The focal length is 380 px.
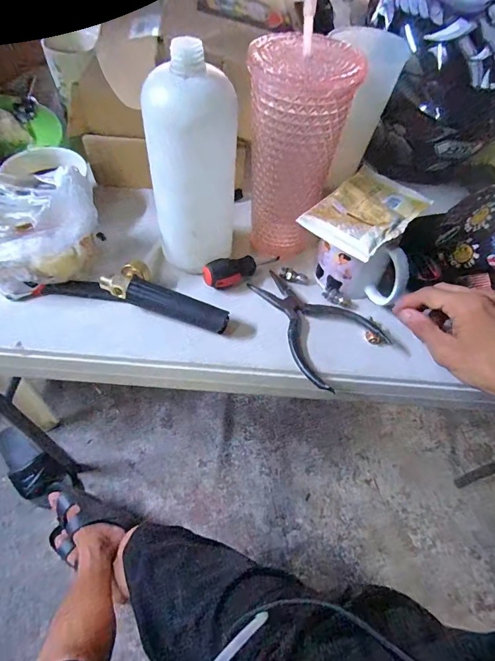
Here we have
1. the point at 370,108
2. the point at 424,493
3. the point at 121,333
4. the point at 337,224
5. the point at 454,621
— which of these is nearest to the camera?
the point at 337,224

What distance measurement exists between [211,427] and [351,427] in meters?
0.404

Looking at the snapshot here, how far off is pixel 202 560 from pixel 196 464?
1.775 ft

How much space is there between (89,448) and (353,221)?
3.052 ft

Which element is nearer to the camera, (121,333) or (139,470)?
(121,333)

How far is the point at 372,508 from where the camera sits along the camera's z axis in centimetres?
98.3

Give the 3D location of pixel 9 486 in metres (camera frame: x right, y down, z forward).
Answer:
(-0.600, 0.393, 0.952)

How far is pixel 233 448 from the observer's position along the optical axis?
3.432 ft

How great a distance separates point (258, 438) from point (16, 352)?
795 mm

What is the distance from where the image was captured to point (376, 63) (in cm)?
49.2

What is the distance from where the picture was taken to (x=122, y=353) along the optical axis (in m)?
0.390

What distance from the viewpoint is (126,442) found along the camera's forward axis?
103.0cm

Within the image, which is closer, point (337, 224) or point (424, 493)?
point (337, 224)

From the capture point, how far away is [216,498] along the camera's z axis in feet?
3.201

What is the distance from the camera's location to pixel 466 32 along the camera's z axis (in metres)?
0.412

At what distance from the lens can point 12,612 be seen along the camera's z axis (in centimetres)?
83.3

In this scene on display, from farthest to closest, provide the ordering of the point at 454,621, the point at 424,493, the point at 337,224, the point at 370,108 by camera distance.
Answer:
the point at 424,493 > the point at 454,621 > the point at 370,108 > the point at 337,224

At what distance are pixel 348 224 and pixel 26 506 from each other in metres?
1.022

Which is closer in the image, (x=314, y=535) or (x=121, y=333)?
(x=121, y=333)

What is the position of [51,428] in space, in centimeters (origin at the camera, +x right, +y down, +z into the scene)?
(-52.5, 26.2, 101.4)

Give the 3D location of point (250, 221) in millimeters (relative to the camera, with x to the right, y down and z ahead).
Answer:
(4, -132, 458)

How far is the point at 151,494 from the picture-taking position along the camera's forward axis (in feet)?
3.215

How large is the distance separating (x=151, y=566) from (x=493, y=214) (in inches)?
23.12
